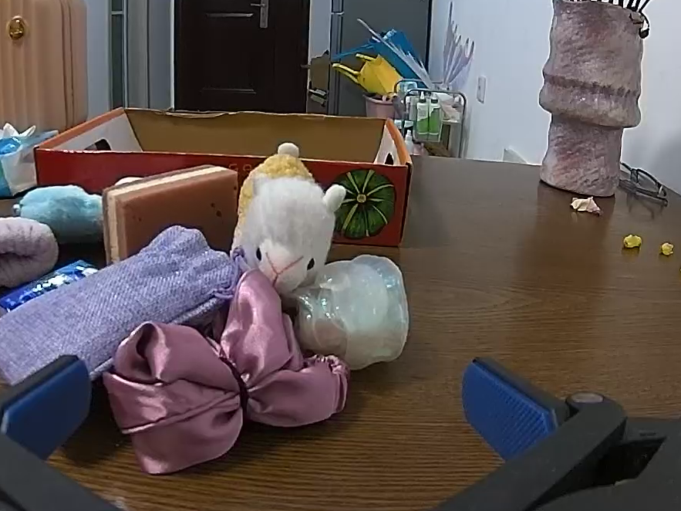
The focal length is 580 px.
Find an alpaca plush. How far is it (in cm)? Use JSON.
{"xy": [287, 221], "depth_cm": 29.8}
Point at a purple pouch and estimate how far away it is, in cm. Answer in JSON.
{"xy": [176, 280], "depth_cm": 29.5}
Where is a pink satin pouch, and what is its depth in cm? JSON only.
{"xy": [180, 388], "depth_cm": 23.0}
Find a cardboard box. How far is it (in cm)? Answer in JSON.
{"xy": [369, 210], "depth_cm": 47.2}
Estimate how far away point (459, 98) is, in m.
2.15
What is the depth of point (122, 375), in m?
0.24
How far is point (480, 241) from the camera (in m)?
0.50
